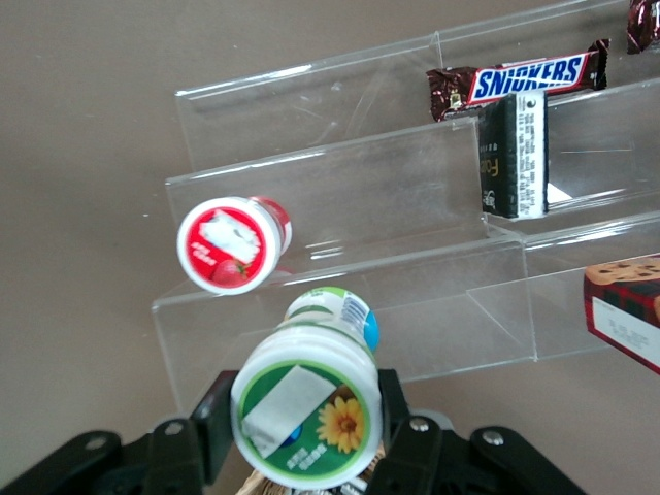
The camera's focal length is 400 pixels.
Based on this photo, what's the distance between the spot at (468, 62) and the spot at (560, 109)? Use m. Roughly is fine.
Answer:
0.09m
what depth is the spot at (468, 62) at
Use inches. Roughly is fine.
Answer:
14in
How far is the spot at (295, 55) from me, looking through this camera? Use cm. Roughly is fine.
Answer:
37cm
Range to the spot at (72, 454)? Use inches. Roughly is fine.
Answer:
4in
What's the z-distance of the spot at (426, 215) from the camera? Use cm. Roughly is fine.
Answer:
30cm
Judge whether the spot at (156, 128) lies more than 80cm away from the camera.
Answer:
no
